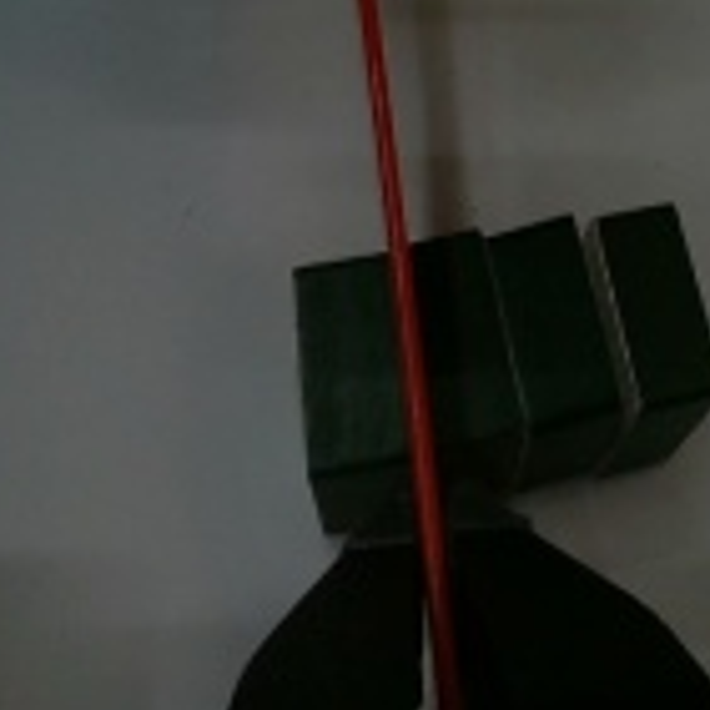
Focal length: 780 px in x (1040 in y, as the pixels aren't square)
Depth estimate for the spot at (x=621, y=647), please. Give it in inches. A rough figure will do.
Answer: Its depth is about 3 inches.
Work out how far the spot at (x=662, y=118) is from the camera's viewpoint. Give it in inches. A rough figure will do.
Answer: Looks like 8 inches.
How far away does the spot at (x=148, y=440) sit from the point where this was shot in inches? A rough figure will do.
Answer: Its depth is about 7 inches.
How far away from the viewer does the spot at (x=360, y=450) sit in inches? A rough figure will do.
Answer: It's roughly 6 inches from the lens.
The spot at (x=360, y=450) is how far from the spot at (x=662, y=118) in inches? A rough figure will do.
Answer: ~5 inches
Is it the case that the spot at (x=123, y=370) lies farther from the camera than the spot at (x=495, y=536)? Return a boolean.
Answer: true
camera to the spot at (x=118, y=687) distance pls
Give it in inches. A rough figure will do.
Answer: It's 6 inches away.
